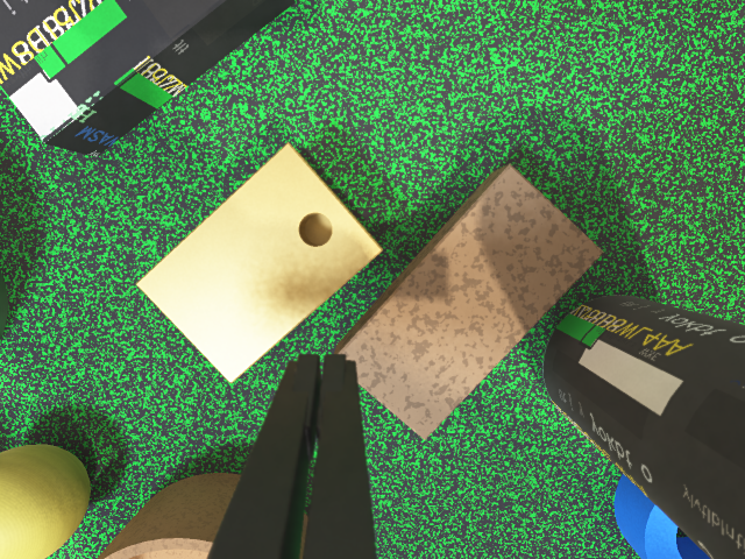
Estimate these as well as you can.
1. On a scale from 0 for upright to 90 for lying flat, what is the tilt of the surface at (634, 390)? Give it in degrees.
0
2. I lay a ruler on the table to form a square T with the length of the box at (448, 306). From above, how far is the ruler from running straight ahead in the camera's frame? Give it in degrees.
48
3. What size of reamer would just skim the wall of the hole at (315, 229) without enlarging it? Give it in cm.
1
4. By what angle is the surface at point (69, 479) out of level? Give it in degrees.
89
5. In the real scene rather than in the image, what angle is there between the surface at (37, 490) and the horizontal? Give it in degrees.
63
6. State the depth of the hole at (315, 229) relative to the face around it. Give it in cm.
1
